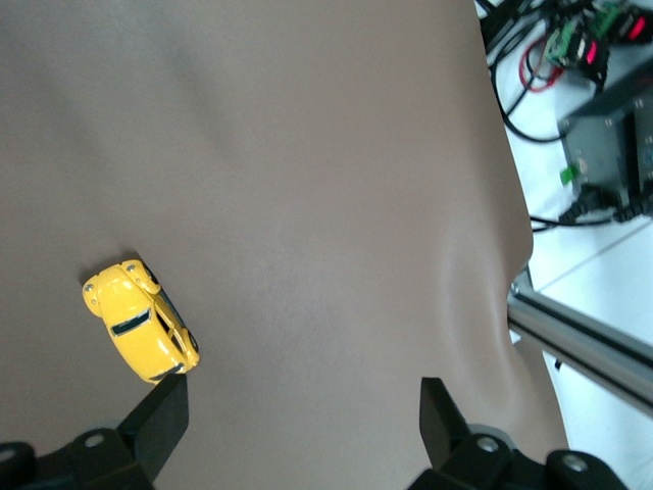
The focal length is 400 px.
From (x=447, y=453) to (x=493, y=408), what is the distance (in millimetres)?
409

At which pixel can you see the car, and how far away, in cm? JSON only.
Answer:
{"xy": [140, 319], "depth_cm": 28.7}

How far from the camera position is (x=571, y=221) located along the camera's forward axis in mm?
435

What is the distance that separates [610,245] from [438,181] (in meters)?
0.272

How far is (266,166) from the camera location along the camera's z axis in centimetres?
31.4

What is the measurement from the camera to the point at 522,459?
0.105m

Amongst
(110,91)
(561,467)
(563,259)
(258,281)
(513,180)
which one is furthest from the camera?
(563,259)

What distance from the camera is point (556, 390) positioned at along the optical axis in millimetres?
520

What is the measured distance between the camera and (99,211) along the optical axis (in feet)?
0.933

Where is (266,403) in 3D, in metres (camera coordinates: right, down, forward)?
(-0.059, 0.146, 0.373)

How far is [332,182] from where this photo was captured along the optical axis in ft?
1.098

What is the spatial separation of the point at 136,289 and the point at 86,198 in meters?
0.073

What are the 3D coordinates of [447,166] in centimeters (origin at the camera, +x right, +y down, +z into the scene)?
(11.0, -7.7, 36.8)

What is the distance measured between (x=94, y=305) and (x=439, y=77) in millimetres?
331

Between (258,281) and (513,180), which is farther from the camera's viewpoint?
(513,180)

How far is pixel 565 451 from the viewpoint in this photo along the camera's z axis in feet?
0.330

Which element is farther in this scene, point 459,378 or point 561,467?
point 459,378

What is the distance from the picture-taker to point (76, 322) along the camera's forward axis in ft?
0.985
